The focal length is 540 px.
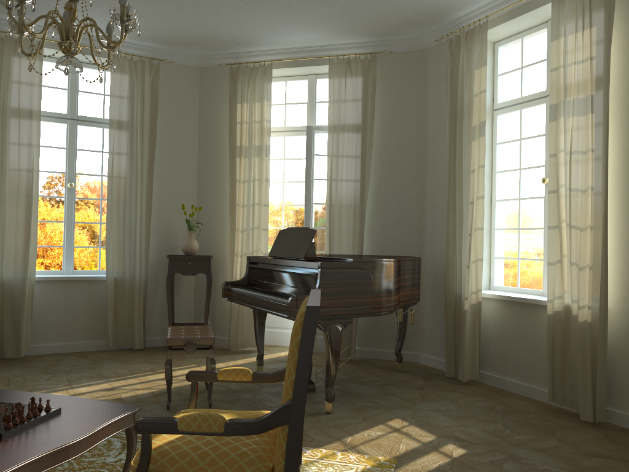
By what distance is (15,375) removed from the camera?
16.7 ft

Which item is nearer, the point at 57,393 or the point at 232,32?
the point at 57,393

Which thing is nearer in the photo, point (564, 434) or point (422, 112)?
point (564, 434)

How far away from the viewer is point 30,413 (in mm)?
2354

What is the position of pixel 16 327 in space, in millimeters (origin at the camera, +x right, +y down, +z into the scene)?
(-3113, 954, 5697)

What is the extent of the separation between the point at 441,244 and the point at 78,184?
4290mm

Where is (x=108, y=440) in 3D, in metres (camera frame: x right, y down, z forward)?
(-1.31, 1.31, 3.48)

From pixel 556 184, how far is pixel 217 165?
13.2ft

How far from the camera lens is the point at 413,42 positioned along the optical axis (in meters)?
6.08

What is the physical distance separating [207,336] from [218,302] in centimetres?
257

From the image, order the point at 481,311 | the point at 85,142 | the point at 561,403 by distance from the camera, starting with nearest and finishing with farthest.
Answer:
the point at 561,403 < the point at 481,311 < the point at 85,142

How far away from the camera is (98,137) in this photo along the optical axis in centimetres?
662

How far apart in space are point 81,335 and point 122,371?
3.96 feet

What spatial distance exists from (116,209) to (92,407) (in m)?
4.09

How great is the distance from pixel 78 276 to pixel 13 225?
87 cm

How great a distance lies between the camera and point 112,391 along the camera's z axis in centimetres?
464

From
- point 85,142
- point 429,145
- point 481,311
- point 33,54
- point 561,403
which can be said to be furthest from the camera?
point 85,142

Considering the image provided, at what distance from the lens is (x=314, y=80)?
22.2 feet

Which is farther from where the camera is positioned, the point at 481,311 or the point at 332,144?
the point at 332,144

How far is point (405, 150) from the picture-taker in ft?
20.2

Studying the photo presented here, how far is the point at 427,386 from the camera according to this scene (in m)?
5.03

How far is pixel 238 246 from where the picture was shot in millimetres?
6501

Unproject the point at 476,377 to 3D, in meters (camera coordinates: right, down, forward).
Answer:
(1.50, 1.31, 5.05)
